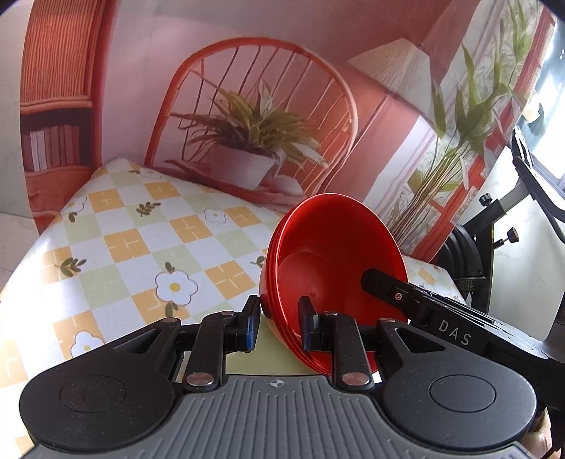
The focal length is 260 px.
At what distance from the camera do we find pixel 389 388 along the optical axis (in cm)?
5.3

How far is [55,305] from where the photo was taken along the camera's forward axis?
0.219m

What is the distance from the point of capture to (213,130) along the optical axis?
19.10 inches

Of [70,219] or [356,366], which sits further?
[70,219]

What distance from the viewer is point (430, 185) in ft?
2.099

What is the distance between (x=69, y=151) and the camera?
0.423 m

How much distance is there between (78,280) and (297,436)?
33.1cm

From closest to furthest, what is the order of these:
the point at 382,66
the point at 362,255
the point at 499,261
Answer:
the point at 362,255
the point at 382,66
the point at 499,261

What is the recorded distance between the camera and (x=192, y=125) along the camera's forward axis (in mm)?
468

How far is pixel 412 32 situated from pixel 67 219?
27.41 inches

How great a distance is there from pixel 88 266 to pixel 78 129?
337 millimetres

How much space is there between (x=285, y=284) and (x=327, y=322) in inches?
2.80

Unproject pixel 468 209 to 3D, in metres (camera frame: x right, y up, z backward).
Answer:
(0.754, 0.117, -0.839)

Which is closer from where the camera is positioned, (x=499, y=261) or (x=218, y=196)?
(x=218, y=196)

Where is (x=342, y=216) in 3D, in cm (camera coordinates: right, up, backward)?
(4.6, 1.5, -18.1)

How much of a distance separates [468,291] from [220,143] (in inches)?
35.14

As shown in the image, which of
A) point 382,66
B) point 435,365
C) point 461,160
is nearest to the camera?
point 435,365

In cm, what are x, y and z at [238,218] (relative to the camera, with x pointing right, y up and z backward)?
(-7.0, 3.6, -47.1)

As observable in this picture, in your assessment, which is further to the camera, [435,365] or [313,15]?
[313,15]

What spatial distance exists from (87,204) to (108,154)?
190 mm

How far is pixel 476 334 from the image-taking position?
9.3cm

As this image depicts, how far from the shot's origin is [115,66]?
0.331m

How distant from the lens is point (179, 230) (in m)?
0.393
